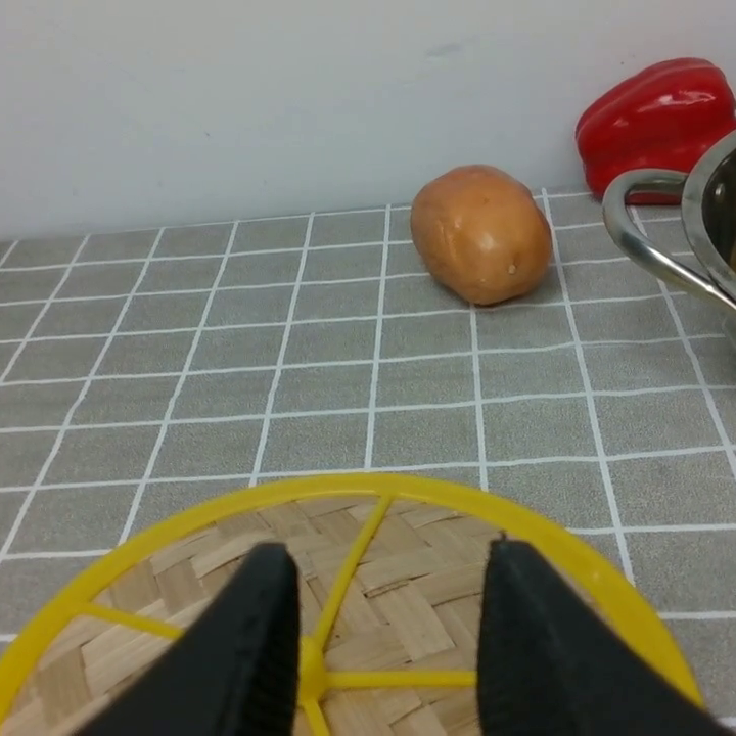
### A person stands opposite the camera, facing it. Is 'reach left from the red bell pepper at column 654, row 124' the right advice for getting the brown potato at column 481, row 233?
No

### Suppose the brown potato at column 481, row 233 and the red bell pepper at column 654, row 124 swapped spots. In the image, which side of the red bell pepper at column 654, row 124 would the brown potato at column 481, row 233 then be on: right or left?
Right

